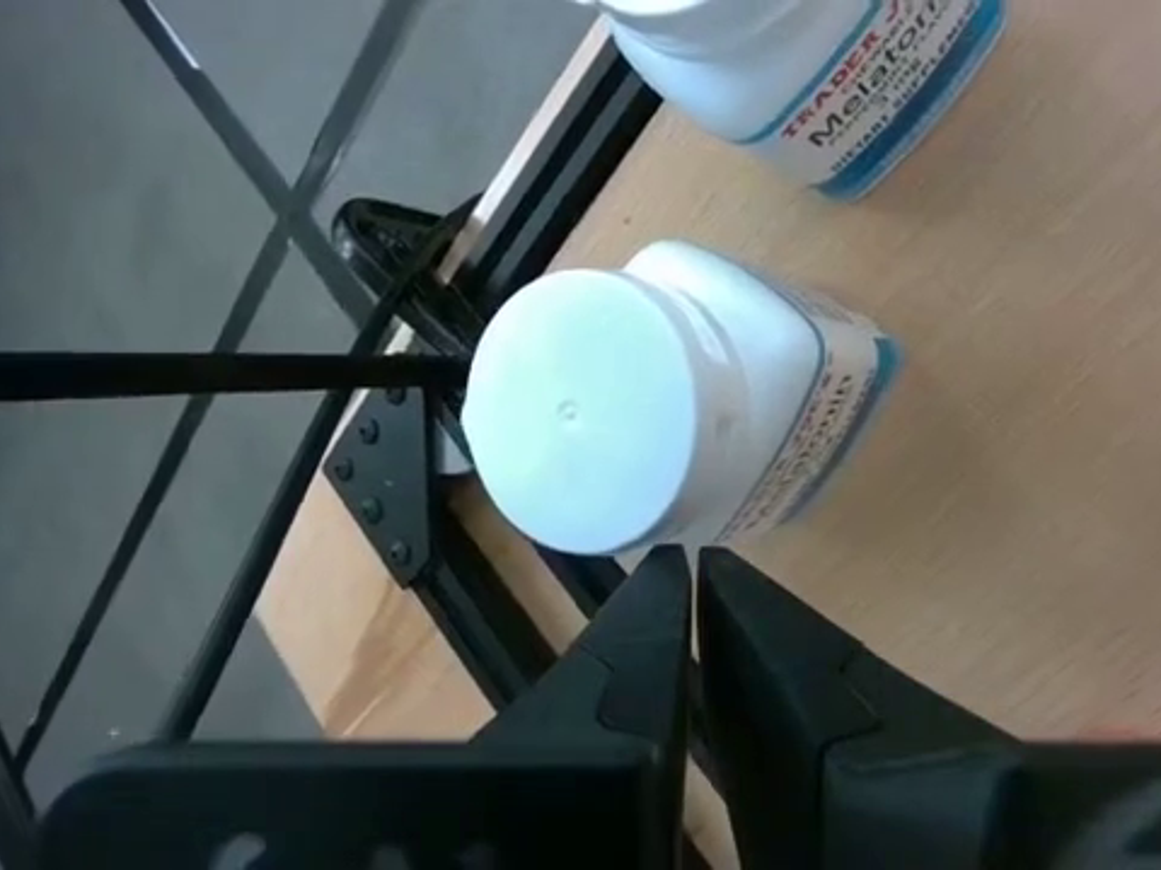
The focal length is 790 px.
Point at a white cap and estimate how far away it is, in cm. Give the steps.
Position in the image: (596, 399)
Edges: (570, 552), (625, 277)
Span in pixels = √((625 - 570)² + (552 - 277)²) = 280 px
Physical span ≈ 3.7 cm
Distance = focal length · physical span / span in pixels = 790 · 3.7 / 280 = 10.4 cm
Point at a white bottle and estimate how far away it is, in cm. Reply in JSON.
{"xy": [680, 383], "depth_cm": 9.6}
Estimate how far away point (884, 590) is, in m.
0.168
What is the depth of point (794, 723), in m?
0.063
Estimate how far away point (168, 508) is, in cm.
186.7
